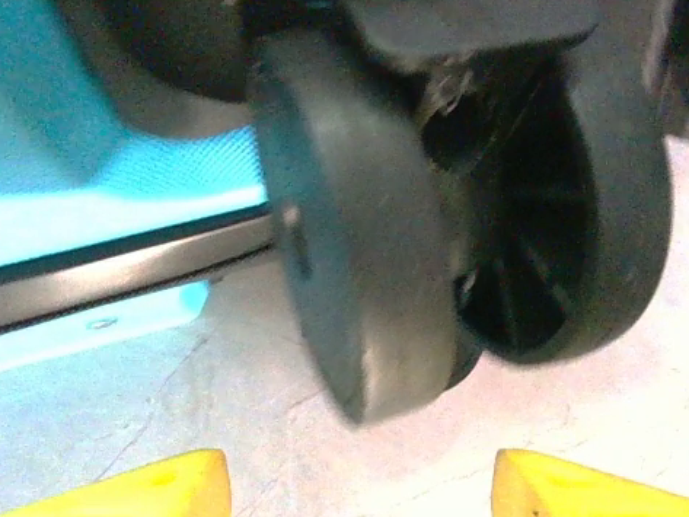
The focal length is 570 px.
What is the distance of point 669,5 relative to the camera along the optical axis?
12.1 centimetres

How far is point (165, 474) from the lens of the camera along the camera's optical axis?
81 mm

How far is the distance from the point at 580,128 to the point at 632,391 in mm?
218

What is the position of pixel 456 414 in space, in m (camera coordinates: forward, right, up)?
(0.240, 0.048, -0.066)

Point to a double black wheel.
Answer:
(482,206)

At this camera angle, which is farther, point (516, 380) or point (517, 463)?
point (516, 380)

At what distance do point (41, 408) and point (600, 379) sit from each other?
0.23 m

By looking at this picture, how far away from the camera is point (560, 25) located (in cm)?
7.2

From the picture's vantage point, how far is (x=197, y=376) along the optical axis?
0.23m

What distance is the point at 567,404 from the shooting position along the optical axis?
0.25 m

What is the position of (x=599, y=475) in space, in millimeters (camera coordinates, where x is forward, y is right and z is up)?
(78, 36, -30)

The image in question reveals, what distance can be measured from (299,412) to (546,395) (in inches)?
4.24

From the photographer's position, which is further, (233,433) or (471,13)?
(233,433)

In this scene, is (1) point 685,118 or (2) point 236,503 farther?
(2) point 236,503

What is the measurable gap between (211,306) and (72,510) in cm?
17.4

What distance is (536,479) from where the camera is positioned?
76mm

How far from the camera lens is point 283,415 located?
23.3cm

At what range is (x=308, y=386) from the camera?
0.24 metres
